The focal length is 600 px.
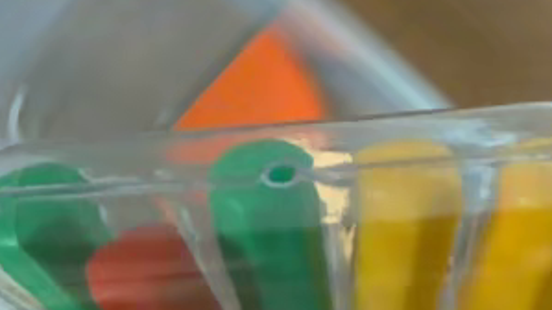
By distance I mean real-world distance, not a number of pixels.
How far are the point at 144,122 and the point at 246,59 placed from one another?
0.071 m

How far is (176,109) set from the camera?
361 mm

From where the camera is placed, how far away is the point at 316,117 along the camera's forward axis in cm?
35.6

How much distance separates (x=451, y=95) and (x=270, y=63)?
0.111 meters

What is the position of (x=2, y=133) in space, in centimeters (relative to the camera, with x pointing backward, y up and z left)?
(-36.4, 1.3, 16.2)

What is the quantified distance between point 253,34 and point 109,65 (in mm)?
88

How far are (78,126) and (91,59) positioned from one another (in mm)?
40

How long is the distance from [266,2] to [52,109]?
143 millimetres

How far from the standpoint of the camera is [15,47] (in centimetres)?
36.3

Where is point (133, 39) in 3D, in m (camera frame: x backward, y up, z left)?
(-0.361, 0.069, 0.084)

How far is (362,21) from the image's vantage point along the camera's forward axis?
14.13 inches

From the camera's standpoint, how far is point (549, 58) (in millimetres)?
357

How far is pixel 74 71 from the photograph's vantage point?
1.189 feet

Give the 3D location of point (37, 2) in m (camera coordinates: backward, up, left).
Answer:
(-0.362, 0.091, 0.141)

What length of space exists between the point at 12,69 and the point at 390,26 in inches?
8.97

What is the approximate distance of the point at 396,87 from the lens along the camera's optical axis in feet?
1.176

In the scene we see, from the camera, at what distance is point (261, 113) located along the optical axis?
14.12 inches

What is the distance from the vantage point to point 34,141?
1.190 ft
